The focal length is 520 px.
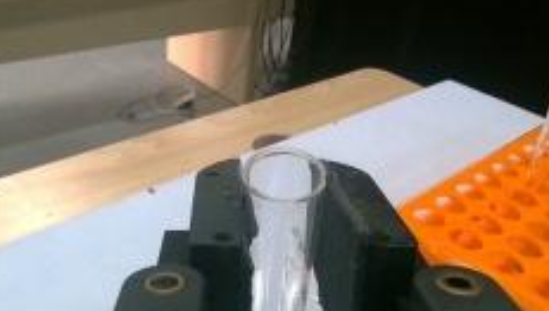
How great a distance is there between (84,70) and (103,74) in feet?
0.329

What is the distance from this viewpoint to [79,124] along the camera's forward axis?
1.781m

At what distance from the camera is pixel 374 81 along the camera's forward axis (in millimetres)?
635

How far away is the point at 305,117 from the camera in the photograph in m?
0.535

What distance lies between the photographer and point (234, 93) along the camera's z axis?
2020 mm

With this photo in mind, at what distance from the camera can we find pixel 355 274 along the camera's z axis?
81 millimetres

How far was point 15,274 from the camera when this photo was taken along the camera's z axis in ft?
0.911

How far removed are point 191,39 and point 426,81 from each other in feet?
3.638

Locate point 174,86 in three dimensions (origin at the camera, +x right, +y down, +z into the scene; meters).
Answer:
(-0.418, -0.284, 2.141)

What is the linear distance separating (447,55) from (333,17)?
1.131 ft

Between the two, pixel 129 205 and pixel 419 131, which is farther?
pixel 419 131

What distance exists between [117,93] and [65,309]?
186.6 centimetres

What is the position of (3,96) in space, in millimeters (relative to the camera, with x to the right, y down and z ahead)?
(-1039, -229, 1906)

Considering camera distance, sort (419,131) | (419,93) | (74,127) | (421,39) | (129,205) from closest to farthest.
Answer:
1. (129,205)
2. (419,131)
3. (419,93)
4. (421,39)
5. (74,127)

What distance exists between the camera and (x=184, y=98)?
2047 millimetres

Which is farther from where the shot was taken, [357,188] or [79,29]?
[79,29]

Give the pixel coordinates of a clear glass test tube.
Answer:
(281, 269)

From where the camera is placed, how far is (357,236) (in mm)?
82
